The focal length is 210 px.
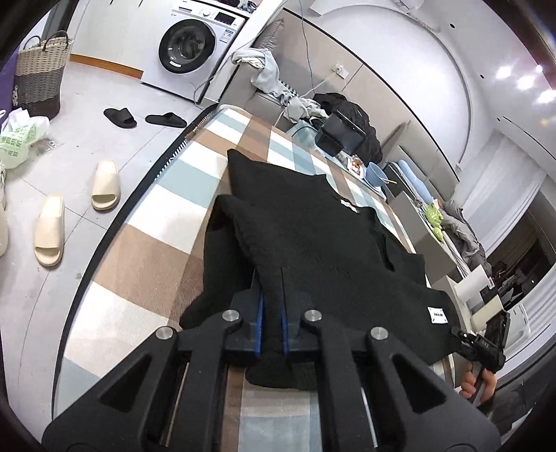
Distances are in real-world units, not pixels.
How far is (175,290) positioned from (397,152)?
311.8cm

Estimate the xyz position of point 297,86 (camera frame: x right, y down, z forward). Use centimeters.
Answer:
(27.8, -136.7, 195.0)

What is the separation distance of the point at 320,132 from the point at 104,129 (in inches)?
47.08

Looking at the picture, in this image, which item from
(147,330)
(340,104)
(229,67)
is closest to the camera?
(147,330)

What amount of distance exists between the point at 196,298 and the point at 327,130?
1.313 m

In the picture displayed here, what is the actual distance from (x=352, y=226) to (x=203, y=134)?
31.6 centimetres

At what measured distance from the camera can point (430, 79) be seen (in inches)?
71.68

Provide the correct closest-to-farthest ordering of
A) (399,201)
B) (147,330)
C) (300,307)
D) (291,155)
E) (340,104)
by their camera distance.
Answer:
(300,307) → (147,330) → (291,155) → (399,201) → (340,104)

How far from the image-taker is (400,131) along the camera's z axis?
2.376 meters

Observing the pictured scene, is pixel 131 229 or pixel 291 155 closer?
pixel 131 229

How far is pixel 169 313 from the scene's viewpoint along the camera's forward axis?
14.0 centimetres

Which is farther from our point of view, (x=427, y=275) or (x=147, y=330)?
(x=427, y=275)

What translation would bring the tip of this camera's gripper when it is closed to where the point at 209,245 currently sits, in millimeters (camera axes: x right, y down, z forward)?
(-54, -10, 54)

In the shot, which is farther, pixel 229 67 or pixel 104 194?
pixel 229 67

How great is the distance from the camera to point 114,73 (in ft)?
4.081

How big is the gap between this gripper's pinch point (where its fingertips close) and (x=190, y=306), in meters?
0.071

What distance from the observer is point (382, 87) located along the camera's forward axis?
79.35 inches

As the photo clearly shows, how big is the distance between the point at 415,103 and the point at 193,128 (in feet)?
9.005

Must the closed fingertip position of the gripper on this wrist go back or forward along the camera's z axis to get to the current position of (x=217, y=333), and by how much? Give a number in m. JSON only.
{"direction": "back", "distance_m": 0.064}

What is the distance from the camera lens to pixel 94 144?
28.56 inches

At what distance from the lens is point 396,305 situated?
0.269m

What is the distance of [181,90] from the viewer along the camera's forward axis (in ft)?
4.837

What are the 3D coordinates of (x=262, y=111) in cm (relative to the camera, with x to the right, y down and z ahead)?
(-6.3, -78.2, 146.0)

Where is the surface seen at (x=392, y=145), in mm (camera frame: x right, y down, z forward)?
(1657, -966, 2465)

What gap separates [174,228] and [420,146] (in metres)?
3.380

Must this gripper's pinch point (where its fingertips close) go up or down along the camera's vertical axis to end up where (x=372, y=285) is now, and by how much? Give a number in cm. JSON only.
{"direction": "down", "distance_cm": 6.5}

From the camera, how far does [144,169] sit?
0.827 meters
